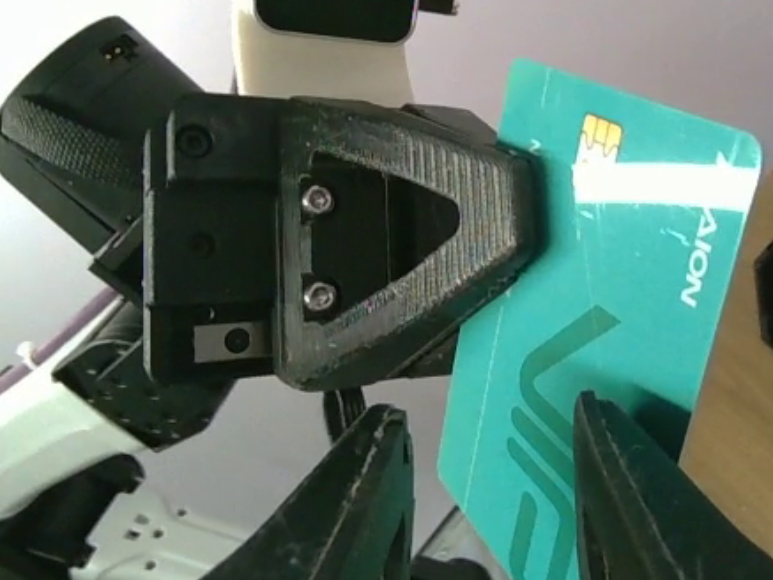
If the left and right halves of the photo were swapped, would the teal chip card @ (x=632, y=361) end up in the right half? no
In top-left-origin pixel coordinates, would checking whether the y of the teal chip card @ (x=632, y=361) is below the y of the metallic gold chip @ (x=600, y=137) numerically return true? no
